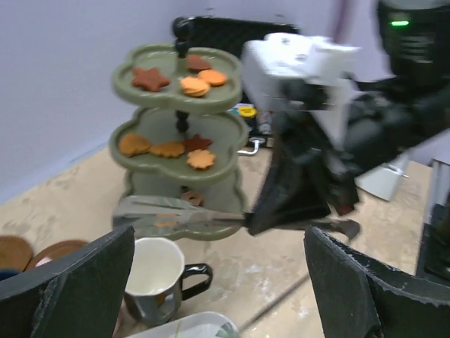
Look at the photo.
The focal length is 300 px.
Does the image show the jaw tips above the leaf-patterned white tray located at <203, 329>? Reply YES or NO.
YES.
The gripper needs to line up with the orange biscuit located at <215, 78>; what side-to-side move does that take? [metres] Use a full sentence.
The TCP must translate sideways to align with the orange biscuit located at <215, 78>, by 0.018 m to the left.
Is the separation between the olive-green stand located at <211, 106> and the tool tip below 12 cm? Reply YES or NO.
NO.
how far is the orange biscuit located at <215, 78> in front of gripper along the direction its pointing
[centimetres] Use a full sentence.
Along the gripper's pointing direction, the orange biscuit located at <215, 78> lies ahead of the fingertips by 33.3 cm.
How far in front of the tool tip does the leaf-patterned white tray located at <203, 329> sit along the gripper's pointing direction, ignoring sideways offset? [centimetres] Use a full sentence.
In the gripper's forward direction, the gap from the tips to the leaf-patterned white tray located at <203, 329> measures 4.4 cm.
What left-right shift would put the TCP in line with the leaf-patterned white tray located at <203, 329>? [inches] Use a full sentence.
The arm's lateral step to align the jaws with the leaf-patterned white tray located at <203, 329> is 1.4 in to the left.
